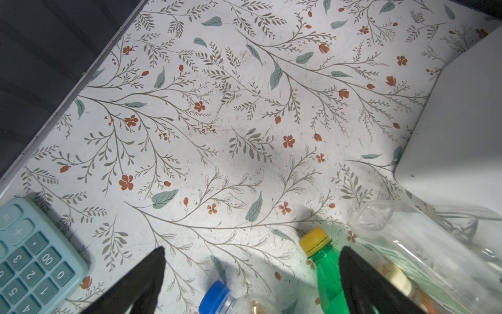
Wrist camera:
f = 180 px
Query: To slide the teal calculator at [42, 265] horizontally in the image until it touches the green plastic bottle at [314, 242], which way does the teal calculator at [42, 265] move, left or right?
Result: right
Query: Sweeping your eyes across the image from right to left, which do you reach first, the teal calculator at [42, 265] or the green plastic bottle at [314, 242]?
Result: the green plastic bottle
